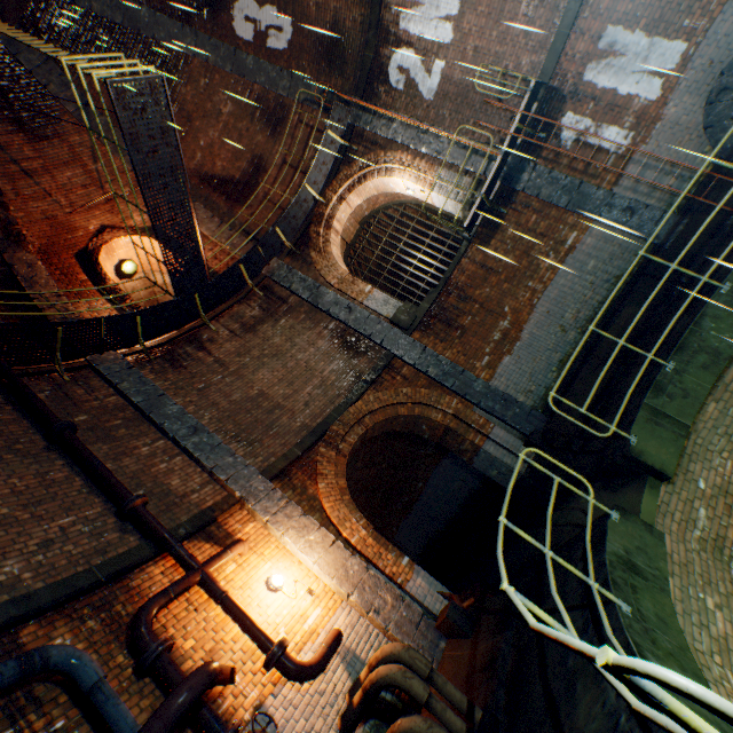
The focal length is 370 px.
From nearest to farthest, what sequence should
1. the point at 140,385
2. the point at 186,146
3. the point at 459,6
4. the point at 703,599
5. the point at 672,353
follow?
the point at 703,599
the point at 672,353
the point at 140,385
the point at 459,6
the point at 186,146

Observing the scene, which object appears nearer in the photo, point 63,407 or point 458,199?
point 63,407

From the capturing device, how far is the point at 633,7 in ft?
23.8

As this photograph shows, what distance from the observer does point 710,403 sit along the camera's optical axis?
230 inches

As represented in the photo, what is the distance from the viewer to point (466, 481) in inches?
450

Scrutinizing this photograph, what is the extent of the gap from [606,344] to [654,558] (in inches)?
232

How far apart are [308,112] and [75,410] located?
1091 centimetres

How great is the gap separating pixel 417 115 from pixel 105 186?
9.72 metres

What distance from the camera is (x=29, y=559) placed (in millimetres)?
4492

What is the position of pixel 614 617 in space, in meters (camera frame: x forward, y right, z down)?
(3.37, 2.28, 2.31)

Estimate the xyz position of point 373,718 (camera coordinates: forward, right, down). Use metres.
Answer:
(4.87, 0.10, 4.68)

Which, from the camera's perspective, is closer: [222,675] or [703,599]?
[222,675]

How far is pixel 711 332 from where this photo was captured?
5754mm

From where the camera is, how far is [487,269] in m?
10.3

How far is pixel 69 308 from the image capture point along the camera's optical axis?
9.30 meters

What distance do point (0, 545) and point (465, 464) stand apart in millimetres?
9876

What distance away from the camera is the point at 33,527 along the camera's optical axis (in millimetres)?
4891

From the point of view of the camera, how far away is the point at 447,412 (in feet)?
30.9

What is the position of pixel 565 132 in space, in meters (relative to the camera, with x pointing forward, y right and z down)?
(8.85, 4.80, -5.66)

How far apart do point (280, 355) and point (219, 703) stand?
7402 mm

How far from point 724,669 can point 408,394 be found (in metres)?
6.78

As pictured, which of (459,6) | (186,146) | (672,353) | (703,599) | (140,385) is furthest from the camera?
(186,146)
